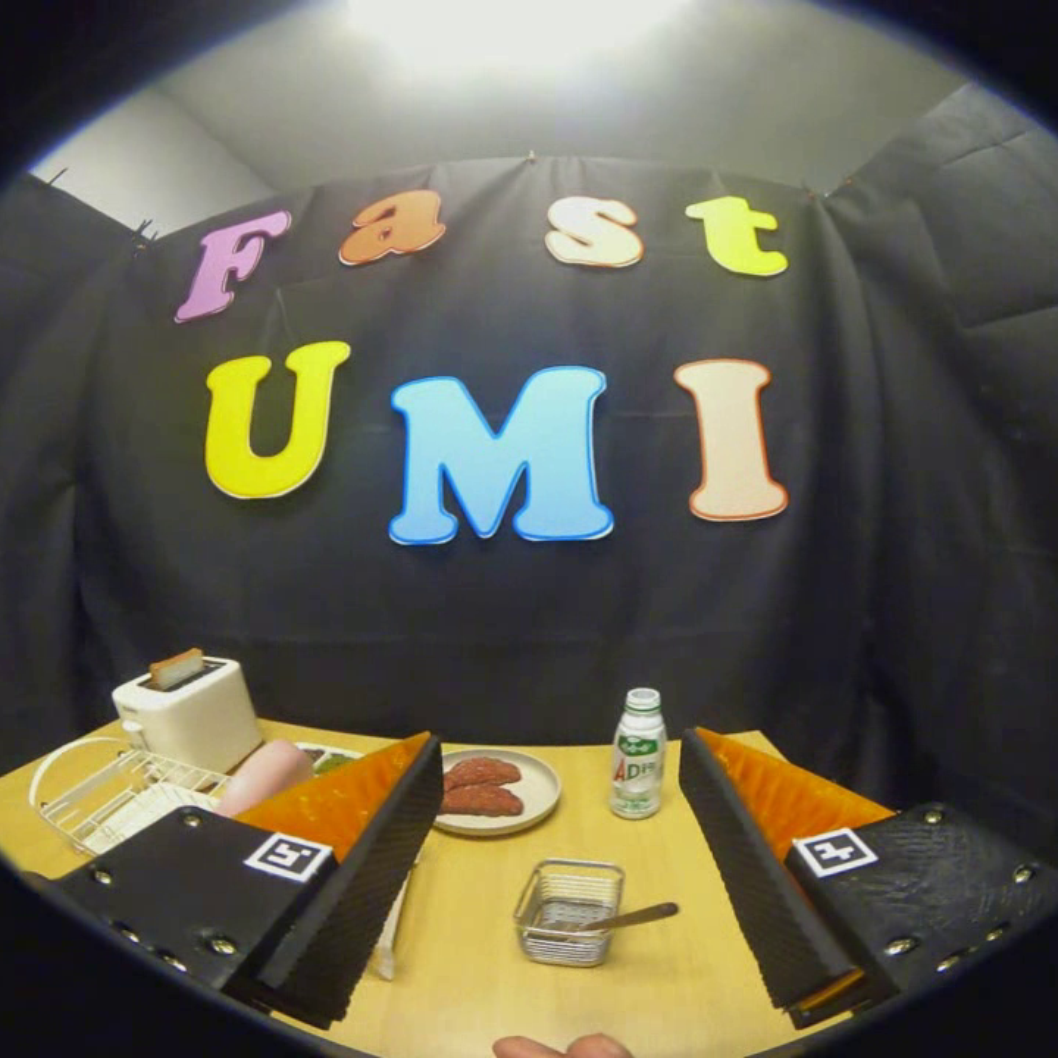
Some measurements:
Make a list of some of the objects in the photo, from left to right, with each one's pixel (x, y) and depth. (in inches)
- yellow letter U: [232, 465], 26.9 in
- brown sausage: [473, 800], 19.7 in
- brown sausage: [475, 770], 22.5 in
- white plate: [538, 788], 21.8 in
- blue letter M: [545, 438], 27.8 in
- white bottle: [641, 735], 18.5 in

